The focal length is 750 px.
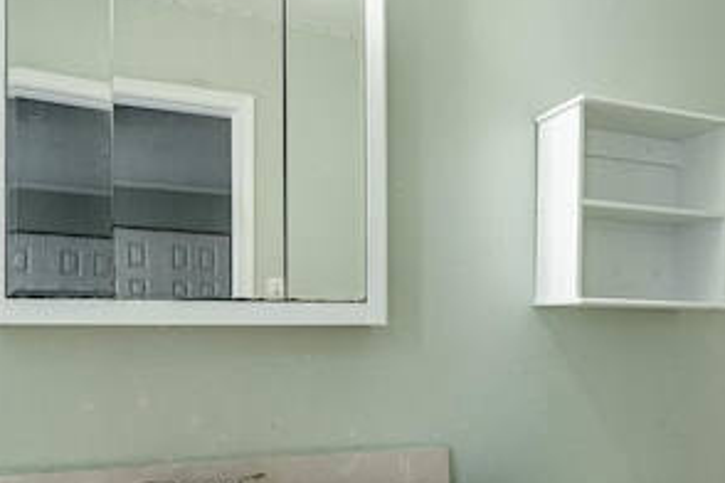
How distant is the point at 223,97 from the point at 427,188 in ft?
1.65

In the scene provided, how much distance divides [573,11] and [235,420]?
1353 mm

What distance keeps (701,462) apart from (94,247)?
1.64 meters

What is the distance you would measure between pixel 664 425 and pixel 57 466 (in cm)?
150

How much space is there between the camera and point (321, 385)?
5.54 feet

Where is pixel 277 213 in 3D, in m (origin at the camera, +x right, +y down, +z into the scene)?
(-0.18, -0.05, 1.68)

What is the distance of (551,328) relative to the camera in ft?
6.17

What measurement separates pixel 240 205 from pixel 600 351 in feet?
3.26

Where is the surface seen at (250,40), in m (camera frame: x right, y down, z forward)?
(-0.23, -0.42, 1.72)

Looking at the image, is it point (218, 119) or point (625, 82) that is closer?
point (218, 119)

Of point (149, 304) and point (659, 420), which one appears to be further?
point (659, 420)

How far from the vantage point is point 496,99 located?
6.29 ft

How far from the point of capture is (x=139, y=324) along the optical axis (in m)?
1.56

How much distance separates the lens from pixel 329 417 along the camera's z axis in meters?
1.68

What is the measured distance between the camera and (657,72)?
2.08 metres

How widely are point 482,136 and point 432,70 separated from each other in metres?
0.20

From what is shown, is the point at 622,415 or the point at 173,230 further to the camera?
the point at 622,415

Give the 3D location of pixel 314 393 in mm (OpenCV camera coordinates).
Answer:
(-106, 347, 1682)

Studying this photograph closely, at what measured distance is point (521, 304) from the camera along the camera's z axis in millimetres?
1868

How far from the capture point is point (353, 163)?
1747mm

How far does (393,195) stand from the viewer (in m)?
1.80
